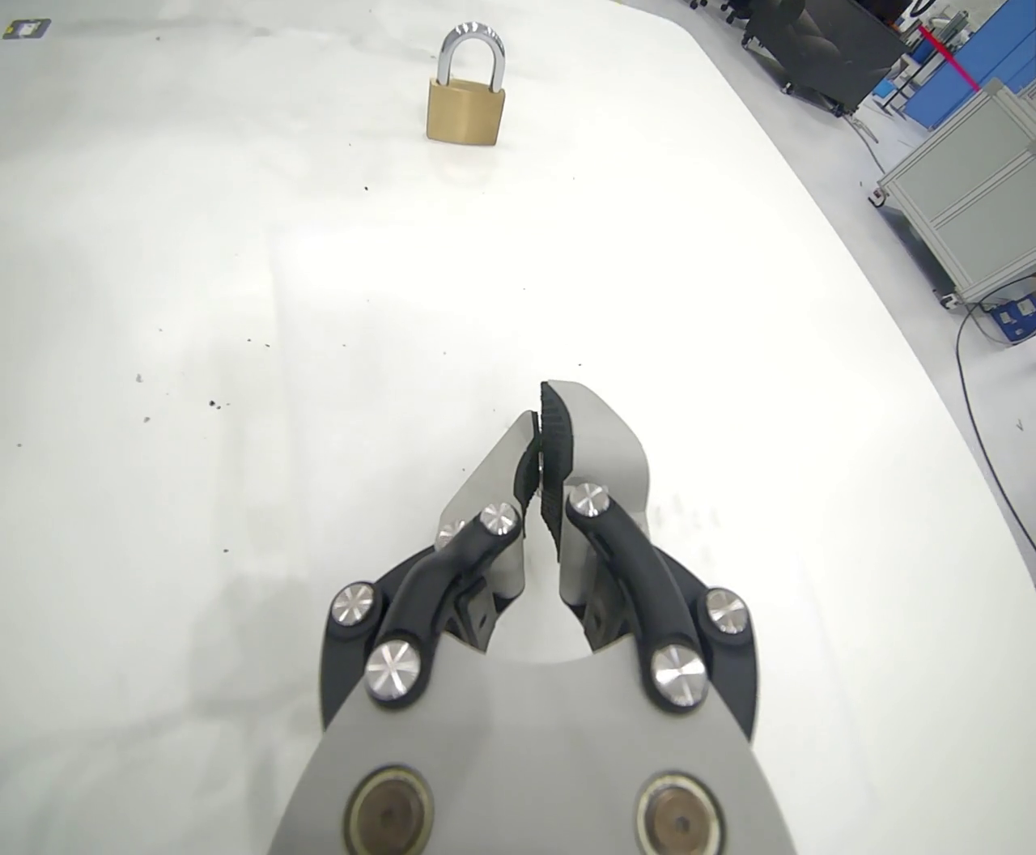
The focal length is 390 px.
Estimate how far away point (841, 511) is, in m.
0.20
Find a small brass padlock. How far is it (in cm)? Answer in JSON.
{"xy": [465, 111], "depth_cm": 23.2}
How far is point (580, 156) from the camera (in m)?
0.28
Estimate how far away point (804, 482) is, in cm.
20.4
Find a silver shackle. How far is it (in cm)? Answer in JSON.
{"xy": [465, 31], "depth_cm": 20.1}
